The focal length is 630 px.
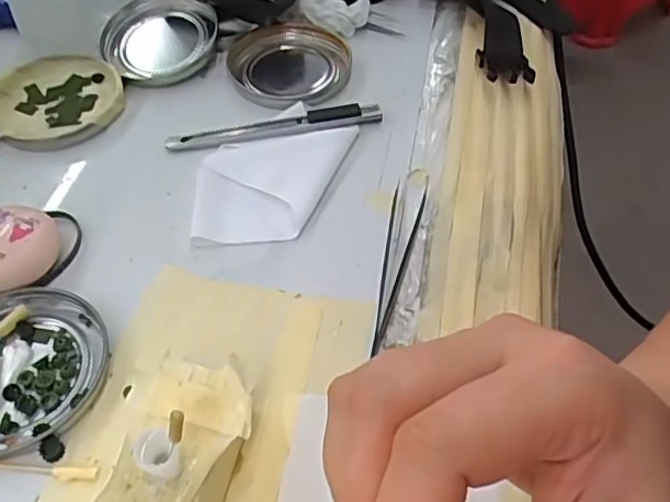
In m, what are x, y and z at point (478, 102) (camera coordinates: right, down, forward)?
(0.086, -0.089, 0.373)

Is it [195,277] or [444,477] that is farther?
[195,277]

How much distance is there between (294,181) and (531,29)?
0.212 m

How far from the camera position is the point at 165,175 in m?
0.355

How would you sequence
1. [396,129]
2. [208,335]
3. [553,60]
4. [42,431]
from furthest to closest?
[553,60]
[396,129]
[208,335]
[42,431]

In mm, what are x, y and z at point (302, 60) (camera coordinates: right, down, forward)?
(-22, -130, 429)

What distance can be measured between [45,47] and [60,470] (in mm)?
289

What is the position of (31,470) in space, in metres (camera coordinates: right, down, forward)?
(-0.121, 0.088, 0.253)

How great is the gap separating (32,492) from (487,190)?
252 mm

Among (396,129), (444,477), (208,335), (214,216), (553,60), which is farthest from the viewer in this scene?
(553,60)

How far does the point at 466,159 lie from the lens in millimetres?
349

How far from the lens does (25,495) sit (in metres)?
0.248

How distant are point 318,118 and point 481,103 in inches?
3.86

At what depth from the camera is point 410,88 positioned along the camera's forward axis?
40.2 cm

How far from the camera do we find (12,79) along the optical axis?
401 mm

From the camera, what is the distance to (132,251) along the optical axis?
32.6 centimetres

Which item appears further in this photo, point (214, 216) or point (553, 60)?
point (553, 60)

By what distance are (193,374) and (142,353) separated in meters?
0.055

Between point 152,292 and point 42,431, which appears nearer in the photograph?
point 42,431

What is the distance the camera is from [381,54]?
424 millimetres

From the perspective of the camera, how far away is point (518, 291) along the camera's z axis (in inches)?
11.80

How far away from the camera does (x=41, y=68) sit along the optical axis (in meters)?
0.408
